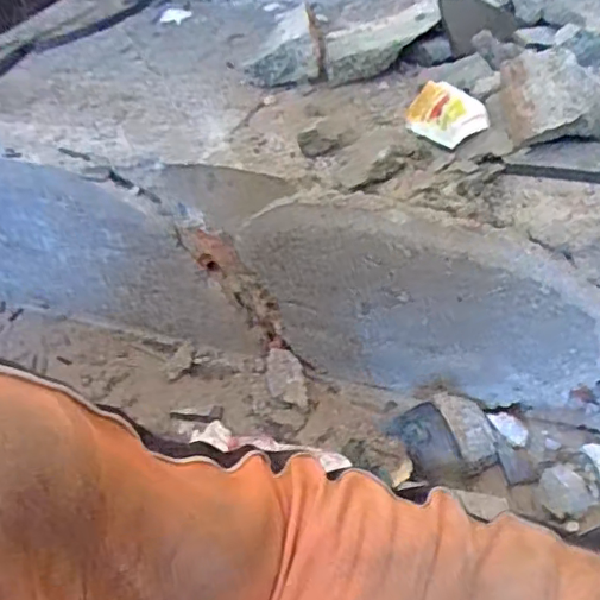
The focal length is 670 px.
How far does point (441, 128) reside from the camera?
1.362 ft

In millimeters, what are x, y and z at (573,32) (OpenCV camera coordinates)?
(184, -179, 435)

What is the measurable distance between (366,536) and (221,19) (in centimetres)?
48.8

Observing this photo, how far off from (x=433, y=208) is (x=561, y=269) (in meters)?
0.082

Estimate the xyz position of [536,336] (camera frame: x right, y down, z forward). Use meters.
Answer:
(0.148, 0.023, 0.398)

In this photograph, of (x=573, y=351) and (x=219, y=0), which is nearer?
(x=573, y=351)

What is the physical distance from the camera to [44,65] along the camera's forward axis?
2.000ft

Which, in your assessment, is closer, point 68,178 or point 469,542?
point 469,542

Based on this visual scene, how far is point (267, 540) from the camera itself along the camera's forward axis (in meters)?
0.331

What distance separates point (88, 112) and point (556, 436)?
0.421 m

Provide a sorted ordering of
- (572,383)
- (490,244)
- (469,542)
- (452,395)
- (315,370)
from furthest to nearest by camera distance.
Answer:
(315,370) → (452,395) → (572,383) → (490,244) → (469,542)

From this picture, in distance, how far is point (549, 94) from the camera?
0.375 metres

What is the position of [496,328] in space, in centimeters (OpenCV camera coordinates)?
(12.6, 1.8, 41.1)

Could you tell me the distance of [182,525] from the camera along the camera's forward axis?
0.278 m

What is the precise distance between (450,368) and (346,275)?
9.8 centimetres

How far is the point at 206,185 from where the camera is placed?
470mm

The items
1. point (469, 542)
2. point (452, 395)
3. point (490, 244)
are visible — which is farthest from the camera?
point (452, 395)

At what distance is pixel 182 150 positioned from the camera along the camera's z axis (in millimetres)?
476

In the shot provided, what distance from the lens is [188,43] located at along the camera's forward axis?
621 mm

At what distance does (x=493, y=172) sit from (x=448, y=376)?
147 millimetres

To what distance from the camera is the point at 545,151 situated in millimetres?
381

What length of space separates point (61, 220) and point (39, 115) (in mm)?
80

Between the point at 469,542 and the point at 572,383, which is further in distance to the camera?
the point at 572,383
